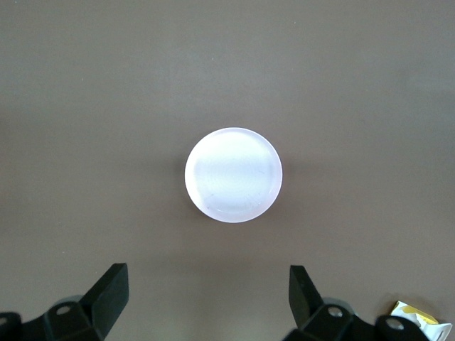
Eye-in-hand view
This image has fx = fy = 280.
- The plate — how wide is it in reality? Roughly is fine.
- Somewhere near 184 mm.
